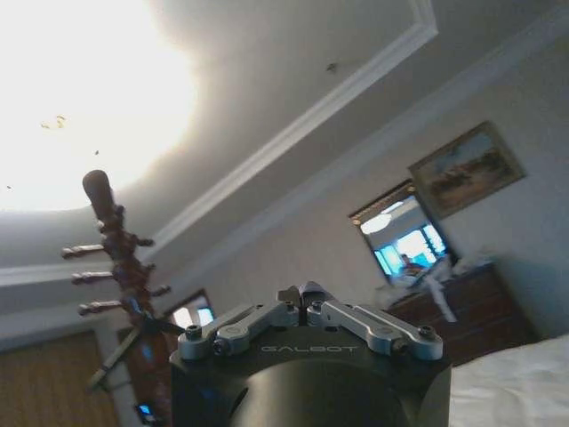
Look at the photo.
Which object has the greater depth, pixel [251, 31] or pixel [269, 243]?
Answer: I'd go with pixel [269, 243].
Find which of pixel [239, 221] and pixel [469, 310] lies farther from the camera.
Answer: The more distant is pixel [239, 221].
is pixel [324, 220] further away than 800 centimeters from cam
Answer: No
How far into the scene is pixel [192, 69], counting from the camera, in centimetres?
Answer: The depth is 204 centimeters.
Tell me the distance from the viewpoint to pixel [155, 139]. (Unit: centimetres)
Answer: Close to 244 centimeters.
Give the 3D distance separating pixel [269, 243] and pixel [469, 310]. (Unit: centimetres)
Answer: About 232 centimeters apart.
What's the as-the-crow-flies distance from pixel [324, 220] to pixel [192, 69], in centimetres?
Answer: Close to 237 centimeters.
